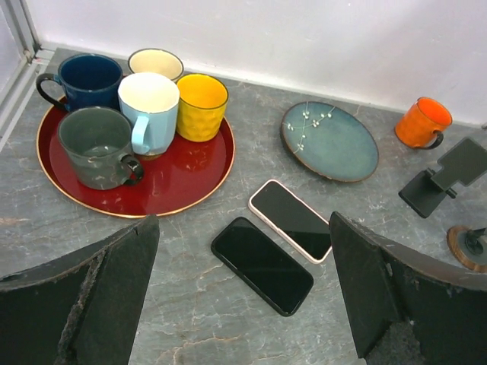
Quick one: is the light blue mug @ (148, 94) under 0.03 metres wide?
nope
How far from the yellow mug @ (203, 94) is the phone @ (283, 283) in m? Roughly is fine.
0.34 metres
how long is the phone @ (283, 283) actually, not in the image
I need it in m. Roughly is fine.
0.15 metres
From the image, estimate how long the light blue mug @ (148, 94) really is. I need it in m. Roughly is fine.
0.12 metres
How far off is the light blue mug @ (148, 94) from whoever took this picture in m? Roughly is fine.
0.41 metres
